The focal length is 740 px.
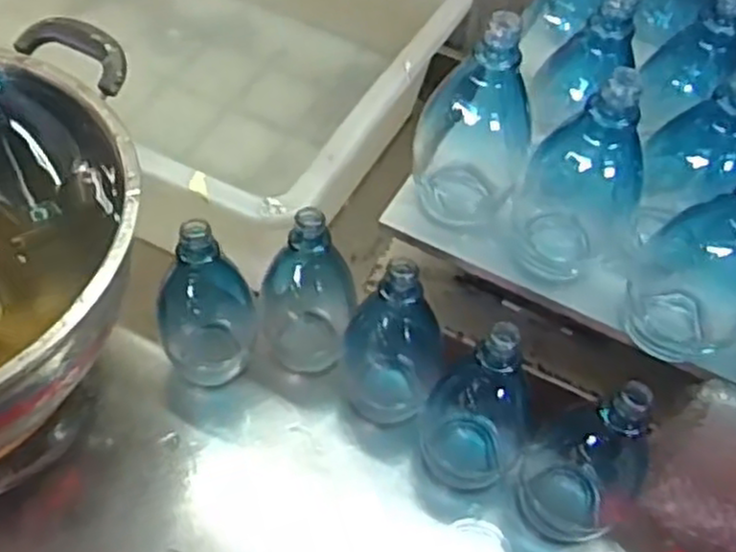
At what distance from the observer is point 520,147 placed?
484mm

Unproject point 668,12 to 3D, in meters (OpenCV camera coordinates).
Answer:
(0.220, -0.193, 0.554)

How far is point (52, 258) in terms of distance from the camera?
0.46 meters

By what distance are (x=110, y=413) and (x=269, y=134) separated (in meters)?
0.30

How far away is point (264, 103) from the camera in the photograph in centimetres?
72.0

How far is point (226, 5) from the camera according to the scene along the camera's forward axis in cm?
80.0

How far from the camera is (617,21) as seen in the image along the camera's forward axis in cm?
46.1

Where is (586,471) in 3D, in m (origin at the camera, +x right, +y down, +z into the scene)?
(0.155, 0.140, 0.529)

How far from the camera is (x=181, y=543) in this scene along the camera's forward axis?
48.4 centimetres

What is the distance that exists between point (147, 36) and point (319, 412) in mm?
445

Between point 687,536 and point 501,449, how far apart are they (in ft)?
0.44

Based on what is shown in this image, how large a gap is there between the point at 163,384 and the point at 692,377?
1.247 ft

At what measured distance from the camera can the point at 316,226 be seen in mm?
502

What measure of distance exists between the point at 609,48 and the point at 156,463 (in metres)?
0.42

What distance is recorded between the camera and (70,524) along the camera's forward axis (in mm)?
498

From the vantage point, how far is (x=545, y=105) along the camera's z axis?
529 mm

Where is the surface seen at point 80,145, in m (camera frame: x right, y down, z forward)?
(-0.192, -0.087, 0.487)

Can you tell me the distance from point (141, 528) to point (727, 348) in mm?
404
